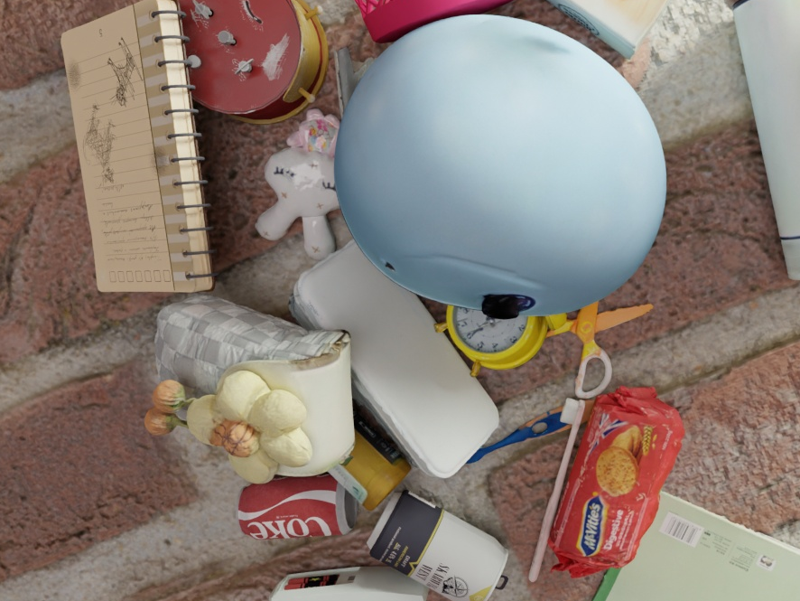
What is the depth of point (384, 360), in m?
0.675
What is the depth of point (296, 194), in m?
0.681
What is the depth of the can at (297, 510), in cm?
73.9
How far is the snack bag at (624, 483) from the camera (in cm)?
71.1
